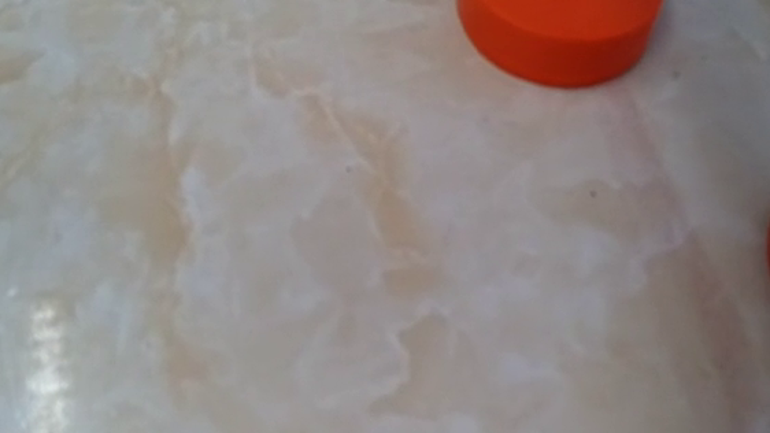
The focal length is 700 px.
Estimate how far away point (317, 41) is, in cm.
17.4
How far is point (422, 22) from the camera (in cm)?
17.8
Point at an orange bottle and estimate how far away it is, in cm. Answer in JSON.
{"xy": [562, 14], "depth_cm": 15.7}
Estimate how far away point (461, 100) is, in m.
0.17
